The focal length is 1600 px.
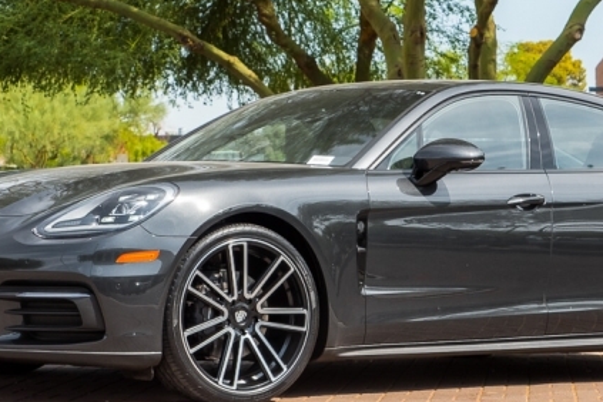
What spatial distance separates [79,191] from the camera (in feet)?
22.7

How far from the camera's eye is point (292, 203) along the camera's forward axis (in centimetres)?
705

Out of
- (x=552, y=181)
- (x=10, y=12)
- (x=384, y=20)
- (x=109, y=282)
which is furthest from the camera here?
(x=10, y=12)

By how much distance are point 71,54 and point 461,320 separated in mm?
14606

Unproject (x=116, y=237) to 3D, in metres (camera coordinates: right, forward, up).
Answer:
(-0.77, 6.65, -0.15)

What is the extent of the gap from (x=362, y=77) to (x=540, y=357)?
13318mm

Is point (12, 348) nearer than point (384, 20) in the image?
Yes

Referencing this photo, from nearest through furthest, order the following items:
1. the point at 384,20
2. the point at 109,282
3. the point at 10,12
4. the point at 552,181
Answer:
the point at 109,282, the point at 552,181, the point at 384,20, the point at 10,12

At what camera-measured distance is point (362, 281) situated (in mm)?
7250

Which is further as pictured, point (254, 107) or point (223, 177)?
point (254, 107)

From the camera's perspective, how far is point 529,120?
26.7 feet

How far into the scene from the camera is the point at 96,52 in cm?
2131

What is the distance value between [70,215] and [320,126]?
63.1 inches

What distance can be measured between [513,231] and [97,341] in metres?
2.20

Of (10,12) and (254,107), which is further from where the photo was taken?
(10,12)

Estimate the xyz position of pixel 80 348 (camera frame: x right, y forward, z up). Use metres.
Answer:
(-0.91, 6.67, -0.61)

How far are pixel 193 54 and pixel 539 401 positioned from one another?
16.4m

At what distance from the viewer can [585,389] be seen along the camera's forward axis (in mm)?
7999

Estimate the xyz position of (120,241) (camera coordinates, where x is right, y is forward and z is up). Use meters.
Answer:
(-0.75, 6.64, -0.17)

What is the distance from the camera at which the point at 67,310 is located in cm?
668

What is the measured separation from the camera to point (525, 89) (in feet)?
27.0

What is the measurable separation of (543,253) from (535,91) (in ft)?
3.01

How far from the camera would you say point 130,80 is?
75.5 ft
